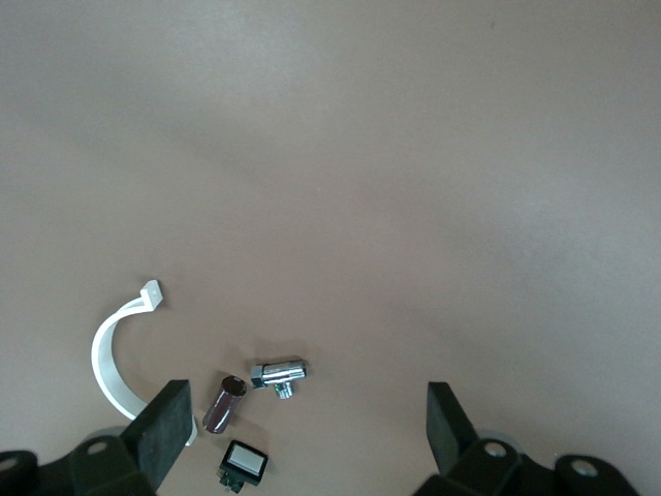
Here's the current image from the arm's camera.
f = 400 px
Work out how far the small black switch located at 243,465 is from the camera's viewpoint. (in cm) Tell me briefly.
Roughly 46.2 centimetres from the viewpoint.
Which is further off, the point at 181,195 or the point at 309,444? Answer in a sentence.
The farther one is the point at 309,444.
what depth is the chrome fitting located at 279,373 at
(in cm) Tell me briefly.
Around 42.9 centimetres.
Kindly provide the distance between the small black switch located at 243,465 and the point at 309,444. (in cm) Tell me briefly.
Estimated: 7.9 centimetres.
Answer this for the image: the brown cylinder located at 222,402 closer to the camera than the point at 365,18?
nope
